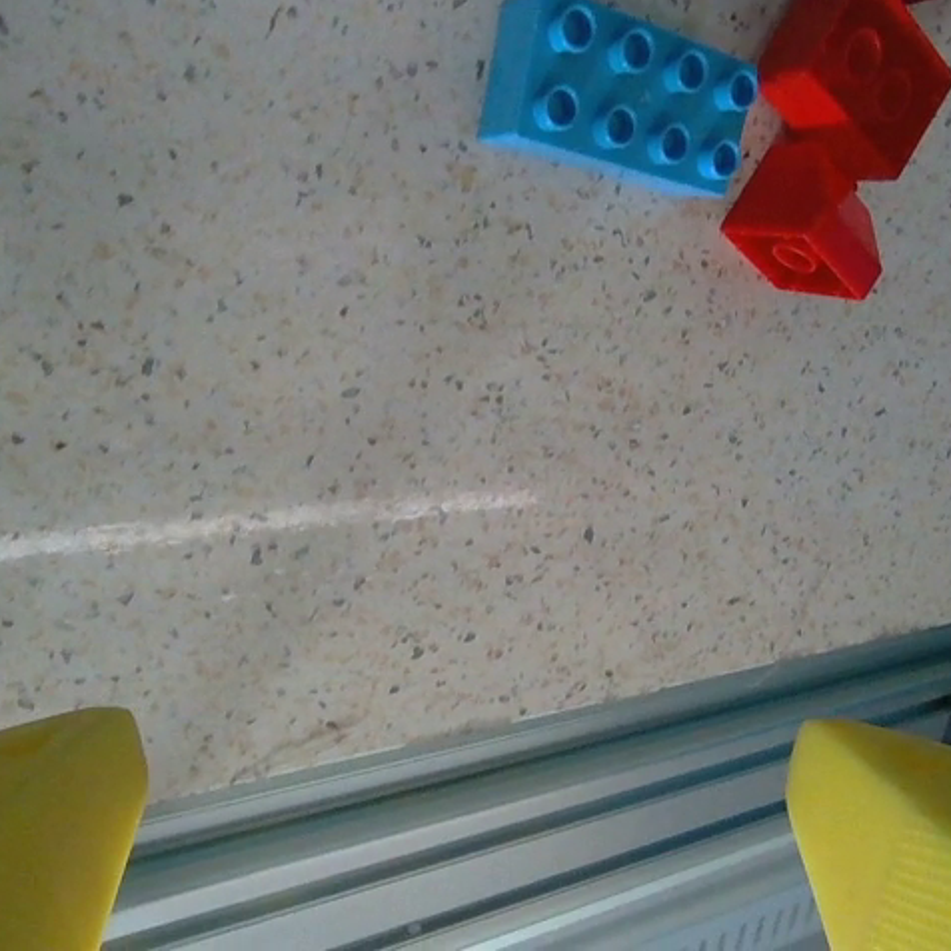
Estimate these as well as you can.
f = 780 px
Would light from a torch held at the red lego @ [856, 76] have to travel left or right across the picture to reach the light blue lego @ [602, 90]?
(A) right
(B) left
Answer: (B)
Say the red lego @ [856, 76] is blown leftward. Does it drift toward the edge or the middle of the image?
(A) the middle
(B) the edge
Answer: (A)
